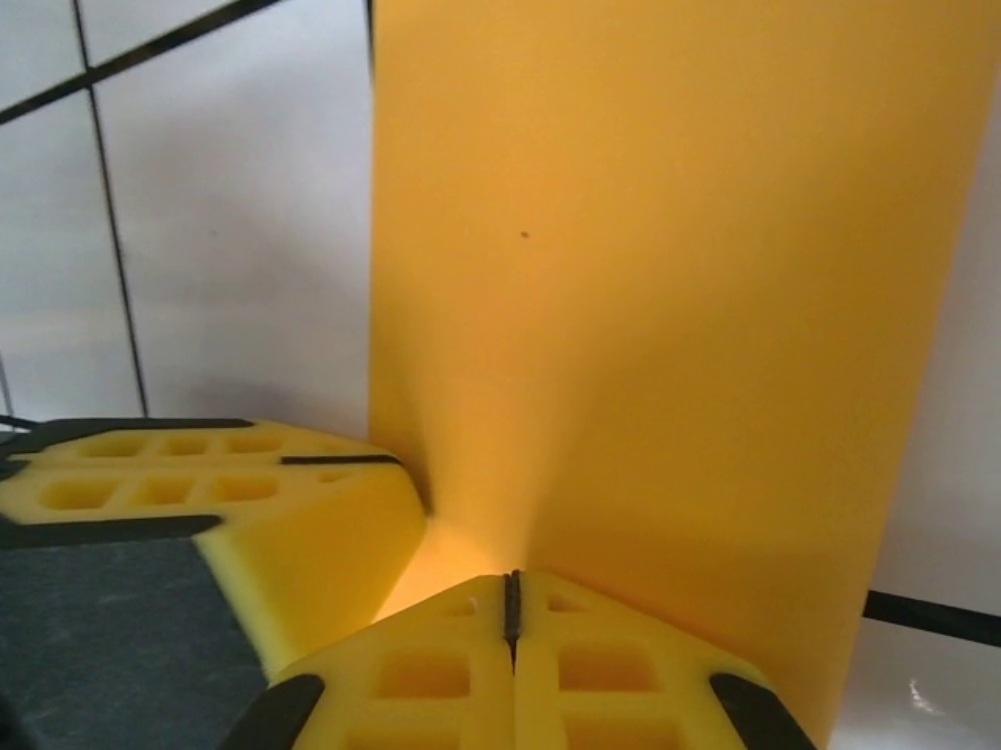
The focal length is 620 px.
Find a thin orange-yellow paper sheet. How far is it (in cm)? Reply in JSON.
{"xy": [668, 217], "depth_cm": 8.2}
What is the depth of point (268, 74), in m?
0.122
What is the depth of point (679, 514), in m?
0.088
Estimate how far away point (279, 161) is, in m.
0.125
